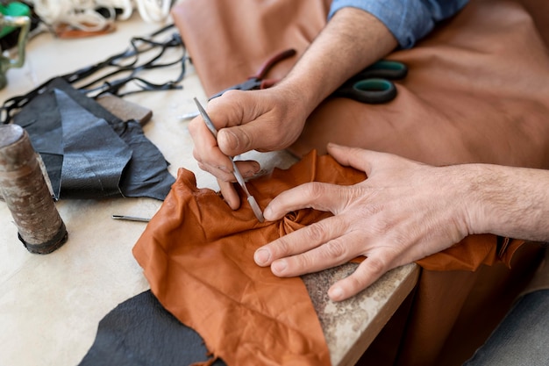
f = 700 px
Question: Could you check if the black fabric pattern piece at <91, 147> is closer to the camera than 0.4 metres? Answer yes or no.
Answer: No.

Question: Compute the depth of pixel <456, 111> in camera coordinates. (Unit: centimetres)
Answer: Estimated at 66.1 centimetres.

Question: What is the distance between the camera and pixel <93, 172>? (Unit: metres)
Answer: Around 0.629 metres.

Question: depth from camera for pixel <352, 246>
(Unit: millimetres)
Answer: Depth: 561 millimetres.

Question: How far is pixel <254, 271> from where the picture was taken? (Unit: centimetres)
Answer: 55.2 centimetres.

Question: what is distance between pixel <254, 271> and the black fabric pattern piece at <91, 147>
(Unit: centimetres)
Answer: Just about 22.1 centimetres.

